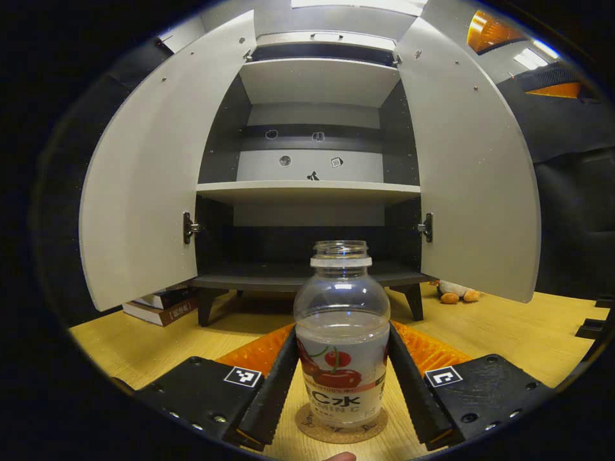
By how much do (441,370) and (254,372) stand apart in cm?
8.8

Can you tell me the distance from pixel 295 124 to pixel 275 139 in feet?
0.294

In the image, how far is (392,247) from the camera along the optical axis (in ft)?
1.690

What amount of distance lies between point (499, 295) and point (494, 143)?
0.727 ft

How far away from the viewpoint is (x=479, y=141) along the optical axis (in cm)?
17.9

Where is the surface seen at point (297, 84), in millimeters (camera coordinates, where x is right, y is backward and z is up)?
(-60, -494, 525)

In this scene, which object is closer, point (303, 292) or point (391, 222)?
point (303, 292)

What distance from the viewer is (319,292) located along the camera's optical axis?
11.2cm

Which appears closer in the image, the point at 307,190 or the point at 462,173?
the point at 462,173

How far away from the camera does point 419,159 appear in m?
0.355

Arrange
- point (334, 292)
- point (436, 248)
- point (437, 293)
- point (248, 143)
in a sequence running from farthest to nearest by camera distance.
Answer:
point (248, 143)
point (437, 293)
point (436, 248)
point (334, 292)

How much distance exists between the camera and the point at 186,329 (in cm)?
32.9

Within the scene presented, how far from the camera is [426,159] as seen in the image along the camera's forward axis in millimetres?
326

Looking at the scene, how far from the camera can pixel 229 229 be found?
0.557 meters

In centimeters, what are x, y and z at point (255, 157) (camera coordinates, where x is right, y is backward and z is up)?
(-17.5, -61.2, 26.5)

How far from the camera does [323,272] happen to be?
0.386 feet

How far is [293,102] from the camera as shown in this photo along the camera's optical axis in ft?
1.975

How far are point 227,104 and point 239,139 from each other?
0.575 feet

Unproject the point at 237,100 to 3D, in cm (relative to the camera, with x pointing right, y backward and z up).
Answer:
(-23.2, -47.4, 43.8)

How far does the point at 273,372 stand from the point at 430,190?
384mm

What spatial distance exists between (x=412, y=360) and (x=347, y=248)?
82 millimetres

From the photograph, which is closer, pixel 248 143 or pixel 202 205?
pixel 202 205

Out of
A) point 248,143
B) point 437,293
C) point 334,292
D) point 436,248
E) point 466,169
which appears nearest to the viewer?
point 334,292
